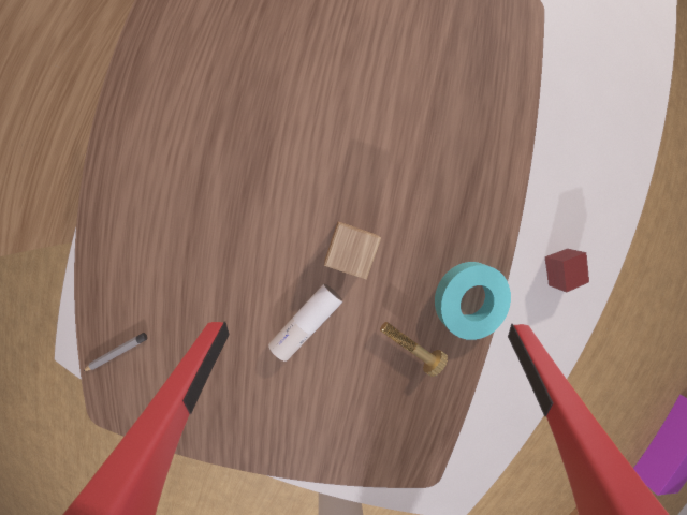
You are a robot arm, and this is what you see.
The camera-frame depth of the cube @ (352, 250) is 245 millimetres.
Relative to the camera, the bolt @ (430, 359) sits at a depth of 277 millimetres.
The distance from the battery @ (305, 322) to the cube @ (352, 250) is 69 millimetres.
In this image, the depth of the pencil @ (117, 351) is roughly 275 millimetres.
